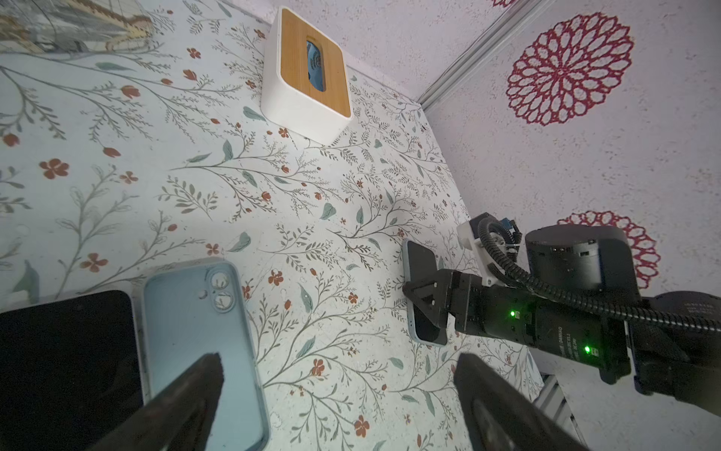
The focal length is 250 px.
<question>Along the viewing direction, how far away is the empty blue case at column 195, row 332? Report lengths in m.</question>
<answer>0.210</answer>
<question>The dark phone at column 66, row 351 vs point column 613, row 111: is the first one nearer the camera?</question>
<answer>Yep.</answer>
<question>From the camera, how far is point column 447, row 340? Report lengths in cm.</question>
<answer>37.4</answer>
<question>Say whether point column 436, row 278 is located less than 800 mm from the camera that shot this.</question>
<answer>Yep.</answer>
